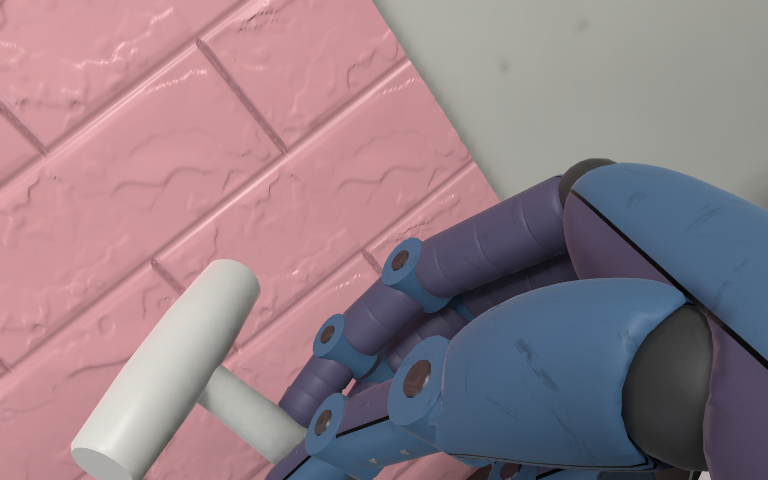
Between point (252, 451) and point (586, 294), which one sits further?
point (252, 451)

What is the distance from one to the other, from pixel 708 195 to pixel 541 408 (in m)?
0.044

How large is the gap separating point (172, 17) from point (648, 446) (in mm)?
319

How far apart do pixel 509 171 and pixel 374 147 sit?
0.099 meters

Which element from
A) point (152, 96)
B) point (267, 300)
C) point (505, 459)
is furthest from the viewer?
point (267, 300)

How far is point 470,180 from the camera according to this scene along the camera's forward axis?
0.405m

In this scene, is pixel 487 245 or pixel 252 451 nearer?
pixel 487 245

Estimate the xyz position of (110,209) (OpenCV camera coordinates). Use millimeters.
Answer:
(-151, -17, 345)

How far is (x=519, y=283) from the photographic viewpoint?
165mm

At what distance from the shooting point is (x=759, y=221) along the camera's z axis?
0.295 ft

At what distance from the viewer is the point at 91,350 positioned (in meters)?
0.361

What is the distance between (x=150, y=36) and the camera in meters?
0.327

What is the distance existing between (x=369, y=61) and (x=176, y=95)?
11.0 centimetres

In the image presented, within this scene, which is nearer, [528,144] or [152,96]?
[152,96]

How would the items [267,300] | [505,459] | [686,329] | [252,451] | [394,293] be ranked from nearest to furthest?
1. [686,329]
2. [505,459]
3. [394,293]
4. [267,300]
5. [252,451]

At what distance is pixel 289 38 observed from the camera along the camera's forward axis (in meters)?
0.348

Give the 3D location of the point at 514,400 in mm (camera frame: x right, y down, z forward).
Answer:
(20, 25, 96)

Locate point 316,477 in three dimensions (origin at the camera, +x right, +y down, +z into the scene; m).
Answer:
(-0.017, 0.060, 0.158)

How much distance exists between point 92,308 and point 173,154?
101mm

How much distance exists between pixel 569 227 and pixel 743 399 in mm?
53

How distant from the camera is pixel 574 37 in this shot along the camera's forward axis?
0.407 metres

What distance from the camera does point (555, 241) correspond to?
0.455 feet

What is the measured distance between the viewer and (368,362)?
0.180m
